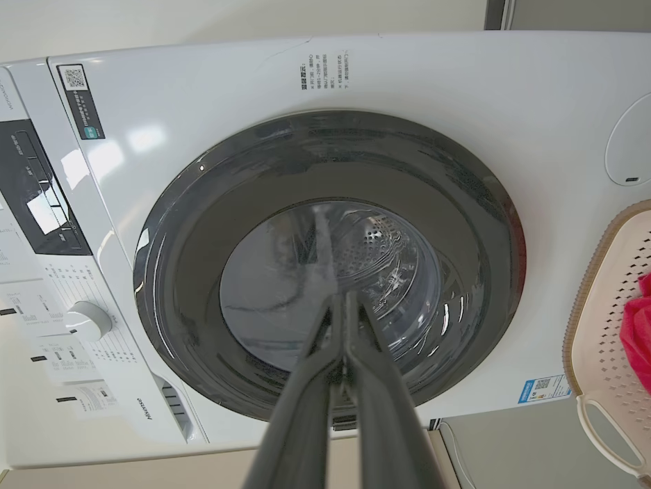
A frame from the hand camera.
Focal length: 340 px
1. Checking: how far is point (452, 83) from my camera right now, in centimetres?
approx. 36.8cm
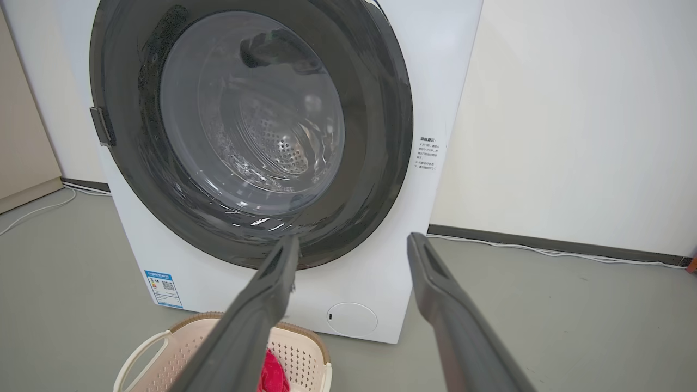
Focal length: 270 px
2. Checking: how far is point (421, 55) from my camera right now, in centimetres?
approx. 35.0cm
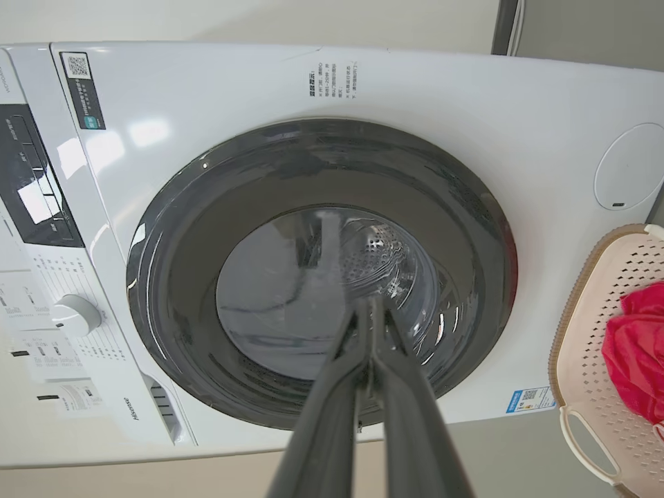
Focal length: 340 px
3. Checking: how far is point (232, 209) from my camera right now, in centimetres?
approx. 37.1cm
